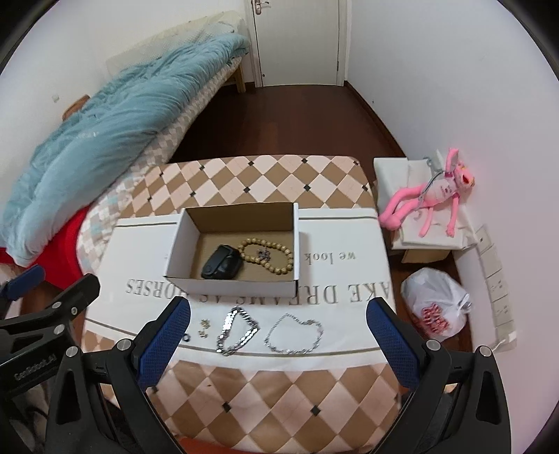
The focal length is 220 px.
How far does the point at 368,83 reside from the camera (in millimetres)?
1296

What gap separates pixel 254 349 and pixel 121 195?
498 millimetres

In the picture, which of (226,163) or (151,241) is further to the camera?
(226,163)

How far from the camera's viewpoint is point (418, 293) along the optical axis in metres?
0.605

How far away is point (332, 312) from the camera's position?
0.289 meters

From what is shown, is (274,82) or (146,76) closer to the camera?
(146,76)

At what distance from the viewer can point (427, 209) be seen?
67.6 cm

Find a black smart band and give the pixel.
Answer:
(222,267)

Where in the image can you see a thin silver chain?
(293, 334)

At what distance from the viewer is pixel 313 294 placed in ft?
1.002

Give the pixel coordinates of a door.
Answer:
(296,38)

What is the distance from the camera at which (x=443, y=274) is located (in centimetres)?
58.6

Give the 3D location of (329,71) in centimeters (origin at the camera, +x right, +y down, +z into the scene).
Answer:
(53.6, -170.7, 168.3)

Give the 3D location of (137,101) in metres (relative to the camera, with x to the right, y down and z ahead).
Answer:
(-0.447, -0.433, 0.475)

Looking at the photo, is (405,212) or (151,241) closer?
(151,241)

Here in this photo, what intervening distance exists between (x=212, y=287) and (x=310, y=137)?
49.59 inches

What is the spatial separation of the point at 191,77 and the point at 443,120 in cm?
109.7

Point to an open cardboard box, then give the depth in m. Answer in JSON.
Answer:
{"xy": [177, 251], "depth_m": 0.293}

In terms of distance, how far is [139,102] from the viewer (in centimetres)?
47.9

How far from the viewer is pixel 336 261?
33.1 centimetres

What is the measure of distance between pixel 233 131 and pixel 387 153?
1054 mm

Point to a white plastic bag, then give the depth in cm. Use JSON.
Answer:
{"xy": [434, 303], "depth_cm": 53.1}

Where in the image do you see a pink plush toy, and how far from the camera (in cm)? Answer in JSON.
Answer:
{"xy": [433, 196], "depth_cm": 63.5}
